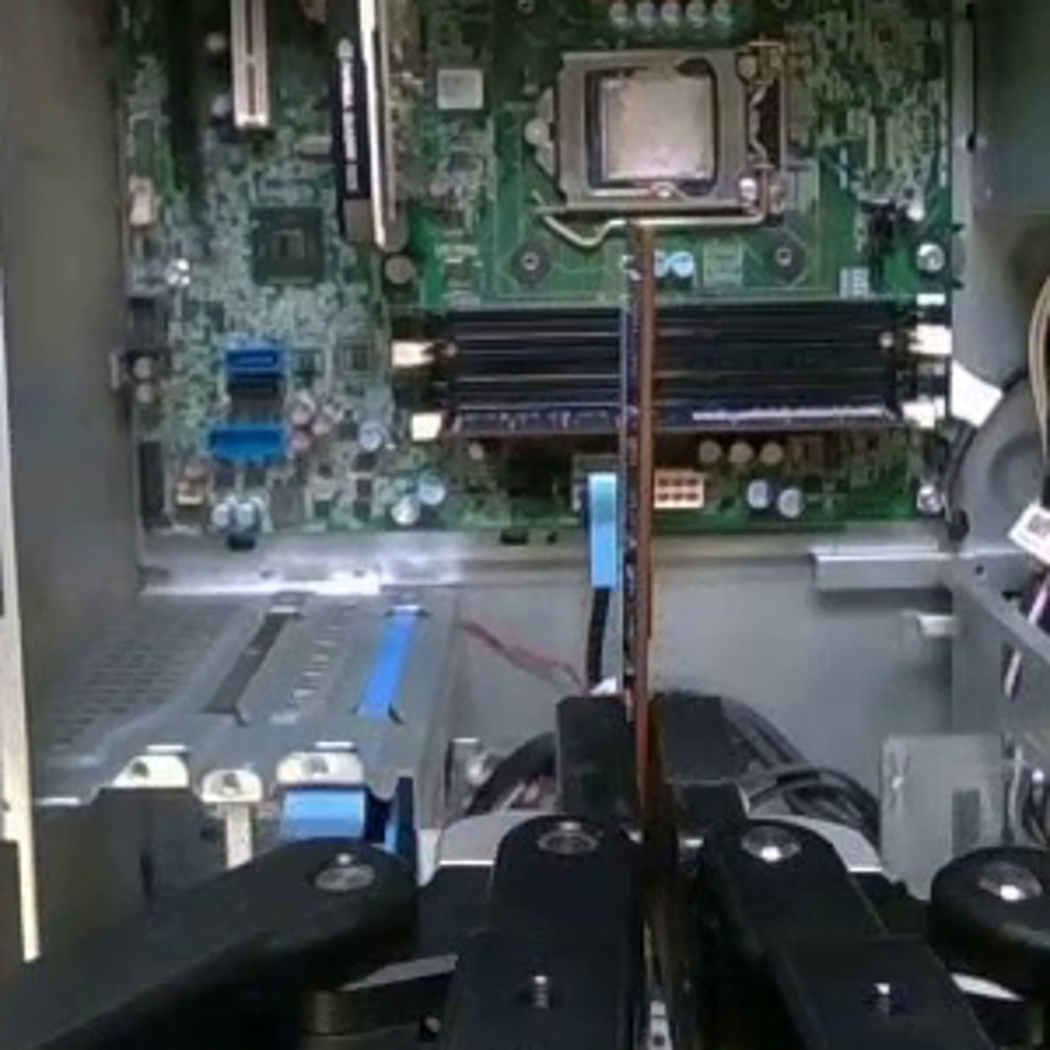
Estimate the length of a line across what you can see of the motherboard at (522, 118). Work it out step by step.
Actual size ≈ 24.0 cm
Edges: (127, 124), (946, 113)
Apparent size = √((946 − 127)² + (124 − 113)²) = 819 px
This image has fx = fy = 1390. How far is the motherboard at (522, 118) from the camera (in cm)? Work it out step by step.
Distance from the camera = focal length × actual size ÷ apparent size = 1390 × 24.0 ÷ 819 = 40.7 cm
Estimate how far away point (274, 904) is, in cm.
10.4
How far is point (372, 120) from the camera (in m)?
0.34
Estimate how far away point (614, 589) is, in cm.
42.3
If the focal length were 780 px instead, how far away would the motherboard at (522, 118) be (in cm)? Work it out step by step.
Distance from the camera = focal length × actual size ÷ apparent size = 780 × 24.0 ÷ 819 = 22.9 cm
